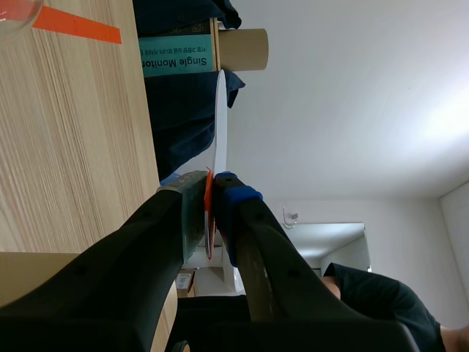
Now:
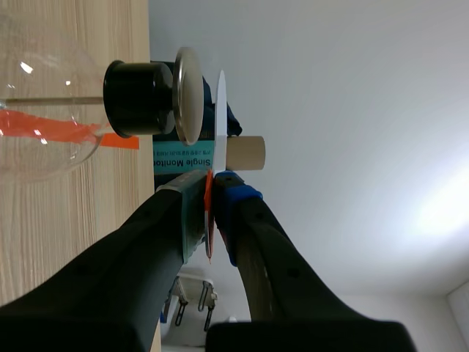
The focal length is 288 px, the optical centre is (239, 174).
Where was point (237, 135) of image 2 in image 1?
[235, 28]
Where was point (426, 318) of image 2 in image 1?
[417, 218]
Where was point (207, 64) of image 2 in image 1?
out of view
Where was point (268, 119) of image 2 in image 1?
[271, 14]
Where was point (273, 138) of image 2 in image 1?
[277, 38]
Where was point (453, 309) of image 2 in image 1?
[444, 210]
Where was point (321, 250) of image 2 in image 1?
[323, 159]
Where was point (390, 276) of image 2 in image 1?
[389, 182]
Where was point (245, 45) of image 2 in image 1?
out of view
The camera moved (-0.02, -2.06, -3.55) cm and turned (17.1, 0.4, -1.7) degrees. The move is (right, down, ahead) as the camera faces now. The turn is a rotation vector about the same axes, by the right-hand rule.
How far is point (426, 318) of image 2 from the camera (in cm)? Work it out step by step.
Same point in image 1: (417, 218)
Lens distortion: small
With the camera's turn undone = (417, 218) rotated by (-17.1, -0.4, 1.7) degrees = (429, 319)
Shift in x = 429 - 426 = 3 px, too small to triangulate
Depth ≈ 227.0 cm
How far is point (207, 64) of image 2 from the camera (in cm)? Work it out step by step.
Same point in image 1: out of view, so can't triangulate
Depth ≈ 100.0 cm
